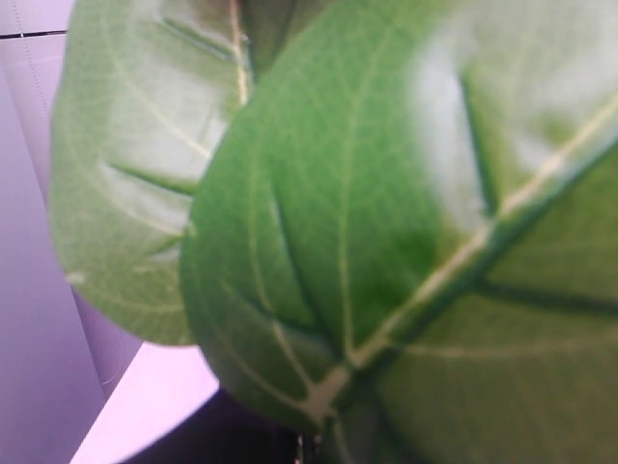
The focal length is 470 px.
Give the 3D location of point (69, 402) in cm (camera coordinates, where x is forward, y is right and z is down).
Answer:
(85.9, -42.6, 34.4)

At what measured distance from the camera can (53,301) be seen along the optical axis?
84.3 cm

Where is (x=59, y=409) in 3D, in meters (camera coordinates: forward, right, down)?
(0.833, -0.430, 0.345)

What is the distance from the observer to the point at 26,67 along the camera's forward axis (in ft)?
2.65

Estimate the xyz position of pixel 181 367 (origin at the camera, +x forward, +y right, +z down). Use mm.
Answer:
(570, -150, 188)

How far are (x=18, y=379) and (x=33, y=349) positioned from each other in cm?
5.1

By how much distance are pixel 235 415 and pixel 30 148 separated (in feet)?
2.87

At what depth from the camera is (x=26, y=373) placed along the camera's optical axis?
0.76m

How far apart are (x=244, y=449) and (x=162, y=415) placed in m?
0.50

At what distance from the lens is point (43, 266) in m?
0.82

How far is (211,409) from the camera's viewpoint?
73mm

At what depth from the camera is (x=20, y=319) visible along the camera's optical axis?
0.76m

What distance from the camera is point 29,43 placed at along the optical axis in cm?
81.5

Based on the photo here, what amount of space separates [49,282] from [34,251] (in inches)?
2.59

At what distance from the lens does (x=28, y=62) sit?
808mm

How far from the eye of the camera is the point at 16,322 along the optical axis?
2.474 ft

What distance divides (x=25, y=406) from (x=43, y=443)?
8.2 centimetres
